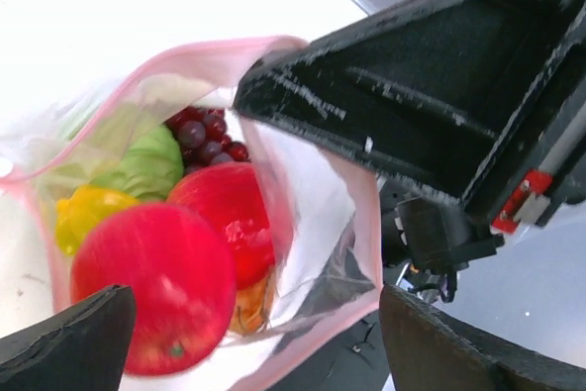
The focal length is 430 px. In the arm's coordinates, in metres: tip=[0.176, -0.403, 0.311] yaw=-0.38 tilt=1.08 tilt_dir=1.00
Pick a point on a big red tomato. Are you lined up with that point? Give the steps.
Big red tomato: at (143, 297)
Going straight down, the gripper lands at: (227, 297)
Error right in the picture ≈ -0.034 m
Error up in the picture ≈ -0.001 m
Picture right, in the arm's axes = (cos(yaw), sin(yaw)) = (cos(-0.38), sin(-0.38)) = (0.929, -0.371)
Picture up, in the arm's axes = (-sin(yaw), cos(yaw)) = (0.371, 0.929)
Move = error right · picture right + error up · picture up = -0.034 · (0.929, -0.371) + (-0.001) · (0.371, 0.929) = (-0.032, 0.012) m
Goal = tip + move = (0.176, -0.403) + (-0.032, 0.012) = (0.144, -0.391) m
Distance to move = √((-0.032)² + 0.012²) = 0.034 m
Lined up (within 0.02 m)? 0.034 ≥ 0.02, so no
